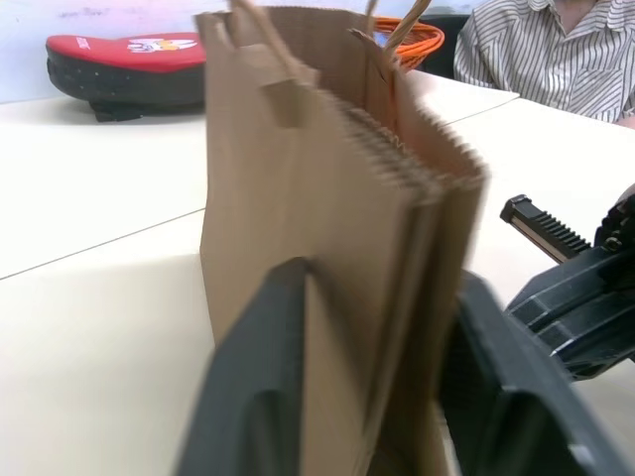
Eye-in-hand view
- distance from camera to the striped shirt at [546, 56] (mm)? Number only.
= 850
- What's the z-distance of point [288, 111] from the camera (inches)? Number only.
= 3.7
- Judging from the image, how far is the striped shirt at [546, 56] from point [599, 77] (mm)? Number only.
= 123
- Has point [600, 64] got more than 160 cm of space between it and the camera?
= no
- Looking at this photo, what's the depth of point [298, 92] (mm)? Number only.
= 90
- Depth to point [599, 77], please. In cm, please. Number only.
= 84.1
